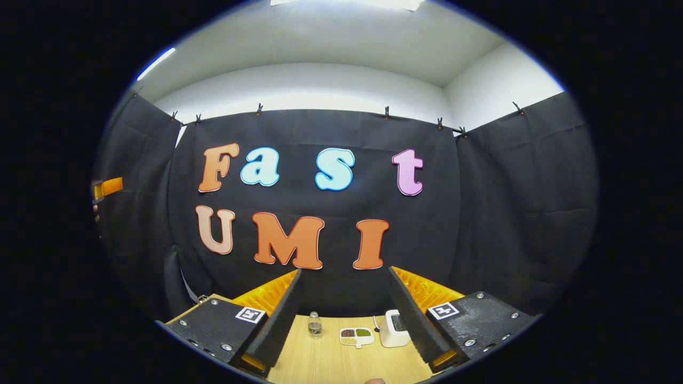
Pixel (228, 256) — depth? (Unit: cm) No need to be exact. -> 70
Pixel (448, 113) — depth? (Unit: cm) No need to be exact. -> 138
Pixel (464, 181) — depth? (Unit: cm) No need to be exact. -> 85
Pixel (280, 275) — depth? (Unit: cm) No need to be exact. -> 72
Pixel (354, 172) — depth? (Unit: cm) No need to be exact. -> 82
Pixel (326, 118) — depth? (Unit: cm) No need to be exact. -> 84
